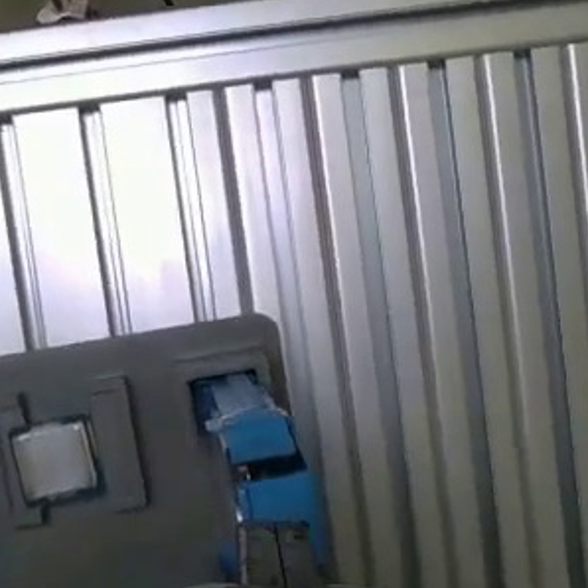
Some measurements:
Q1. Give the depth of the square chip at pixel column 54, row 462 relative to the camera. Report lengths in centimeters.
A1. 34.0

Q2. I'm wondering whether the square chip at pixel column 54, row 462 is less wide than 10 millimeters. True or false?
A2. False

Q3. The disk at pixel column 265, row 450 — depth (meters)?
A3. 0.198

